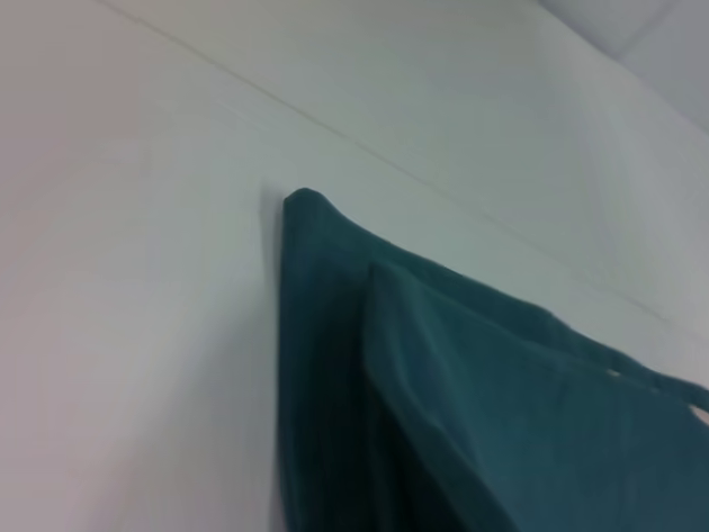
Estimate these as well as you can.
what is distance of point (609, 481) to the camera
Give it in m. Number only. 0.363
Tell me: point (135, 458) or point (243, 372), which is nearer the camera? point (135, 458)
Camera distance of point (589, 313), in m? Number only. 0.460
